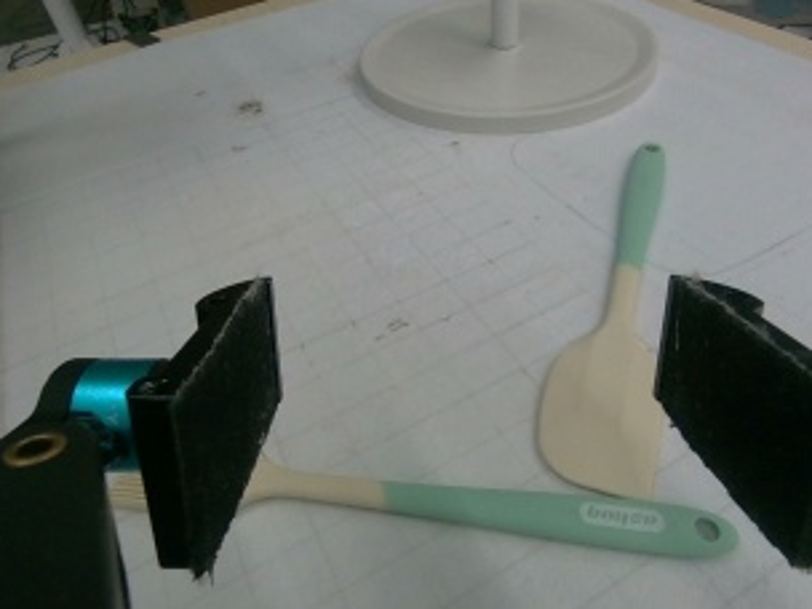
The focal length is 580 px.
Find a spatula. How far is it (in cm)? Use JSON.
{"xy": [599, 415], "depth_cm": 20.4}
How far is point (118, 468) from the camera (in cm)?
7.4
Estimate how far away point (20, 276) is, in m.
0.294
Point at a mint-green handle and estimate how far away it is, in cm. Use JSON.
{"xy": [602, 522], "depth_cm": 17.2}
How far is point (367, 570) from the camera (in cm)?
17.6
